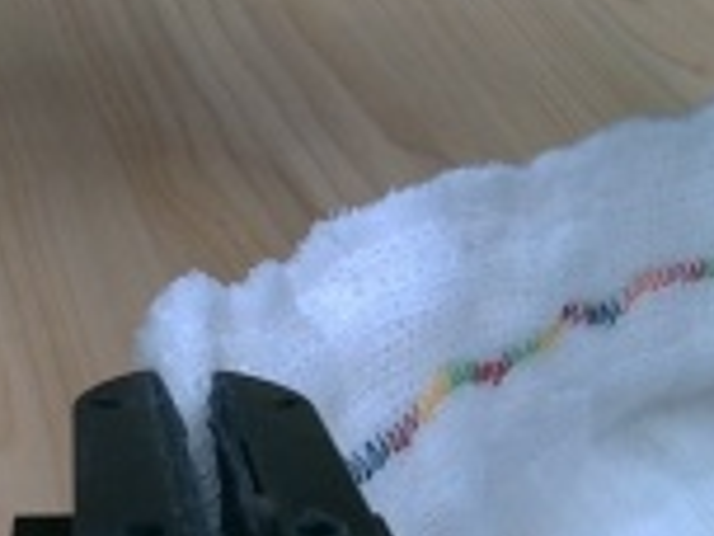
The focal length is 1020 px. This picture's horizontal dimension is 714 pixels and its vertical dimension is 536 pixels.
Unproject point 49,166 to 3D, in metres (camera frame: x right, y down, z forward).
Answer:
(-0.072, -0.024, 0.236)

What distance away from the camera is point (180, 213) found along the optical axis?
9.39 inches

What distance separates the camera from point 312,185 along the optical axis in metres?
0.257

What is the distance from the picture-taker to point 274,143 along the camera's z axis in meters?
0.263

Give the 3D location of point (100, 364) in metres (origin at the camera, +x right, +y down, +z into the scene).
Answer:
(-0.052, 0.020, 0.206)

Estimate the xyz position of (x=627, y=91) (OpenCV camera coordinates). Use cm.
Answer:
(7.1, -4.8, 31.7)

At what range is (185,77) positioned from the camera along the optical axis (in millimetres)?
269

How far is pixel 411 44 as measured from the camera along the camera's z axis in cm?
30.4

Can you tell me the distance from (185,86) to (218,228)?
48mm

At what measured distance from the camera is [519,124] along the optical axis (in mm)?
294

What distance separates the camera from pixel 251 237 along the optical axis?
24.1 cm

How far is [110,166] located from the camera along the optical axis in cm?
24.1

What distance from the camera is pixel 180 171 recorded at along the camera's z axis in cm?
24.7
